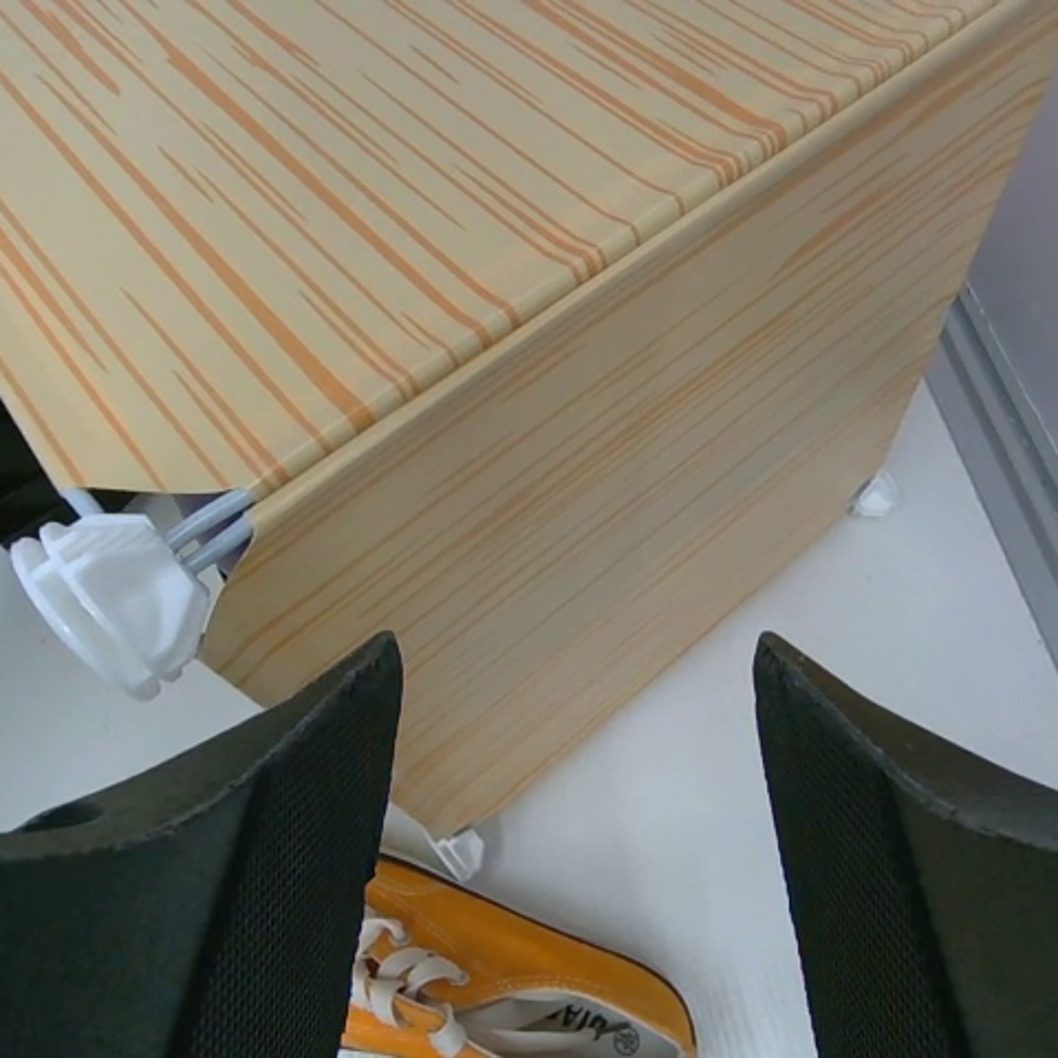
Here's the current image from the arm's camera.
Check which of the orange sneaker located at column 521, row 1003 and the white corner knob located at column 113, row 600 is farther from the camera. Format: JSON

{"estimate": "orange sneaker"}

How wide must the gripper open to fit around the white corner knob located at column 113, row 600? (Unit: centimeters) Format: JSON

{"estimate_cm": 3.1}

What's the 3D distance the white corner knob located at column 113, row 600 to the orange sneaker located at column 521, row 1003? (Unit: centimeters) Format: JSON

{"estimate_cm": 29.8}

